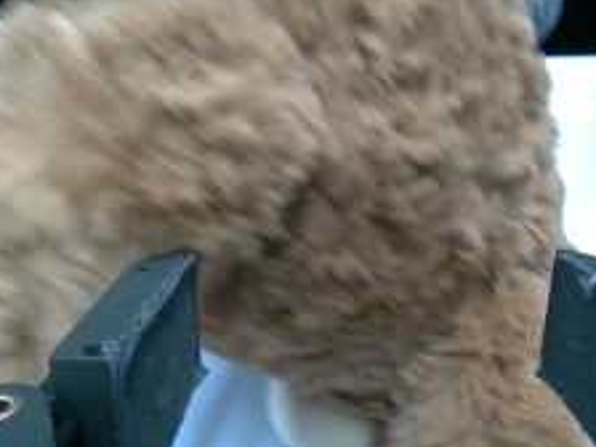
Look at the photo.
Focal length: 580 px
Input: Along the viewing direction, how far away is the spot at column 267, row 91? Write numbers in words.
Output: Fourteen centimetres.
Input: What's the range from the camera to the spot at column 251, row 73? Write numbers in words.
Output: Fourteen centimetres.
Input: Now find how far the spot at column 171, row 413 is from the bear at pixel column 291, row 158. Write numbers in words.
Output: Seven centimetres.
